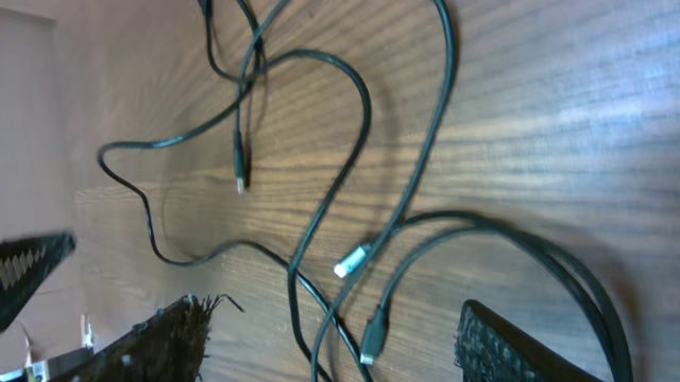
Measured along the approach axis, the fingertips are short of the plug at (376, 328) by 3 inches.
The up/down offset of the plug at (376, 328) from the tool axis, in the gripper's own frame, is 3 inches down.
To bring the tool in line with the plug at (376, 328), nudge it right.
